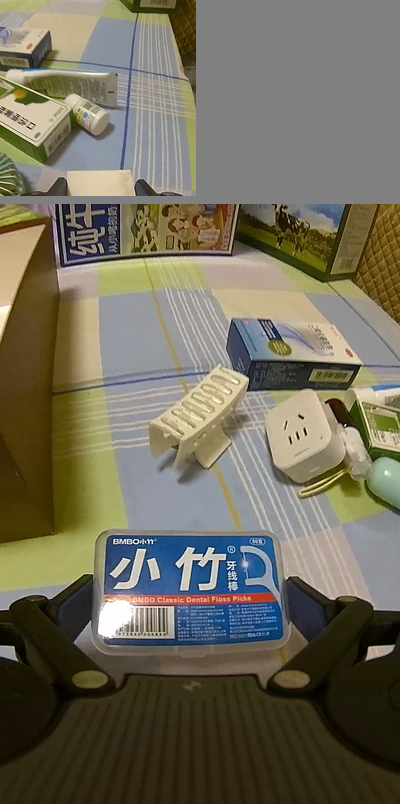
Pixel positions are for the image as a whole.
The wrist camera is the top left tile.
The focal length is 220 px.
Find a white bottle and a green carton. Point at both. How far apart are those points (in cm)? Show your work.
White bottle: pixel (90, 113), depth ≈ 22.0 cm
Green carton: pixel (20, 116), depth ≈ 20.6 cm
Gap across the image ≈ 6.9 cm
Depth gap = 22.0 - 20.6 = 1.4 cm
Straight-line distance = √(gap across the image² + depth gap²) = √(6.9² + 1.4²) = 7.0 cm
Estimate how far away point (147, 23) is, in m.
0.416
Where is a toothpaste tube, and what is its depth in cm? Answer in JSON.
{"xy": [72, 84], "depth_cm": 24.2}
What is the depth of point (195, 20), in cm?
57.3
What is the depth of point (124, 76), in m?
0.302
